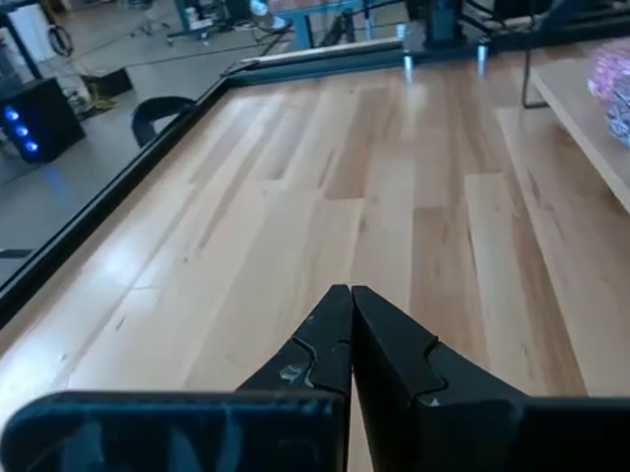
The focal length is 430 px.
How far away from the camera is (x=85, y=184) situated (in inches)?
113.97

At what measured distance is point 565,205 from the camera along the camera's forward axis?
0.332 metres

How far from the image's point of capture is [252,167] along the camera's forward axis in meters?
0.487

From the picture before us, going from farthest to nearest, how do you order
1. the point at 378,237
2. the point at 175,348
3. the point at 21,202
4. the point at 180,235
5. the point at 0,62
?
the point at 0,62
the point at 21,202
the point at 180,235
the point at 378,237
the point at 175,348

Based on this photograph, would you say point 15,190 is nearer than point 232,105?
No

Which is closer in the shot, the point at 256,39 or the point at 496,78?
the point at 496,78

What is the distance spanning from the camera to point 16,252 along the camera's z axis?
2.337 m

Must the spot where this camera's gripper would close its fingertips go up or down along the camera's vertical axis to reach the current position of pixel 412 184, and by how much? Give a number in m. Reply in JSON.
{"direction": "up", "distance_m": 0.068}

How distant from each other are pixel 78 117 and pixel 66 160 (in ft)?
3.101

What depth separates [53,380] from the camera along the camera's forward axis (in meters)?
0.287

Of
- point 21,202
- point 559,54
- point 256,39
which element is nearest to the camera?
point 559,54

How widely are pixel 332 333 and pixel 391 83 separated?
60.9 centimetres

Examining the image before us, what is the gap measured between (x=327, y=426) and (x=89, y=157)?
3756 millimetres

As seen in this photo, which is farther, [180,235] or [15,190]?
[15,190]

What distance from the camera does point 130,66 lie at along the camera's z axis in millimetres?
5100

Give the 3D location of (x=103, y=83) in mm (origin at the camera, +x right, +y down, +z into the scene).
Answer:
(-2205, -1590, 4387)

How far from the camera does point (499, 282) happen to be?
0.283 m

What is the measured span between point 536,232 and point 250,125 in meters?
0.411

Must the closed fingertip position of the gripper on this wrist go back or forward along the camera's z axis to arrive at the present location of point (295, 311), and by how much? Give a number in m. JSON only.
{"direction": "forward", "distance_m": 0.188}

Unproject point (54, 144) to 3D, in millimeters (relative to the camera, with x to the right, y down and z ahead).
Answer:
(-2166, -758, 3496)

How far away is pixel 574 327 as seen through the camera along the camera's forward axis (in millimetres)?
246

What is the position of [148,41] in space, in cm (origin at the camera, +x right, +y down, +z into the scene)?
(-215.5, -252.7, 548.2)

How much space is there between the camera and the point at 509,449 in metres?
0.037

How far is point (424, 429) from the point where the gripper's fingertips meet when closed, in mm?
54

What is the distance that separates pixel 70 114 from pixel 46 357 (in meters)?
3.963

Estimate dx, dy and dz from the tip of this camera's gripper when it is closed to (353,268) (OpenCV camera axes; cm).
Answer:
(2.0, 0.4, 21.1)

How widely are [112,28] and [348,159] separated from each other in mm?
6152
